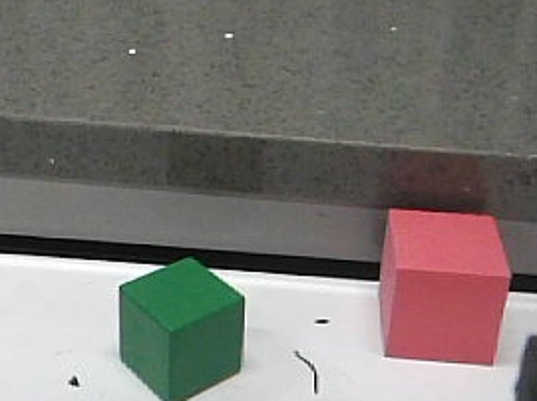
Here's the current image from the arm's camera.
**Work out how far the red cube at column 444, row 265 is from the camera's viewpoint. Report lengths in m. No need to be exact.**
I'd say 0.51 meters.

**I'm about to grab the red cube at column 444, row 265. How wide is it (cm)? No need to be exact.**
Best guess: 7 centimeters.

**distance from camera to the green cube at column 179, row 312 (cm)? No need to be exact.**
It's about 49 centimeters away.

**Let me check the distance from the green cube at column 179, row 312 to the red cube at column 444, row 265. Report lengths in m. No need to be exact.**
That's roughly 0.14 meters.

